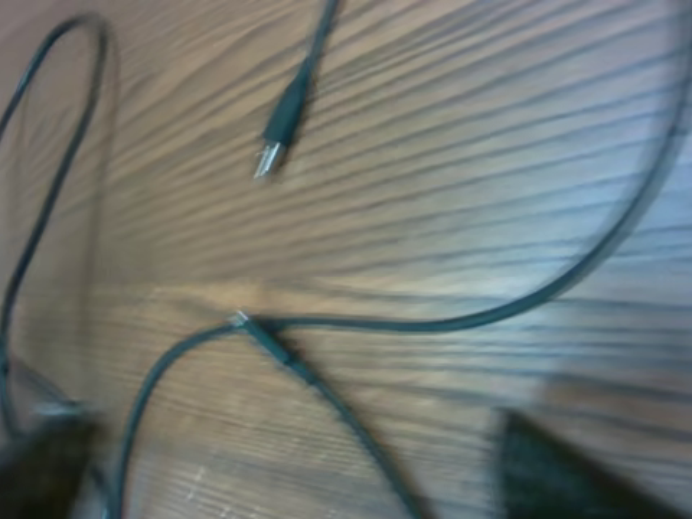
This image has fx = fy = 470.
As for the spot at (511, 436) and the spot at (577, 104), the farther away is the spot at (577, 104).
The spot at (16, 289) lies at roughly 11.9 inches from the camera.
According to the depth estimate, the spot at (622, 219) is 5.5 inches from the camera.
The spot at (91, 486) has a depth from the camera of 3.2 inches.
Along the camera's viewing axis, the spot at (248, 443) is 7.6 inches out.
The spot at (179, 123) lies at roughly 9.3 inches from the camera.
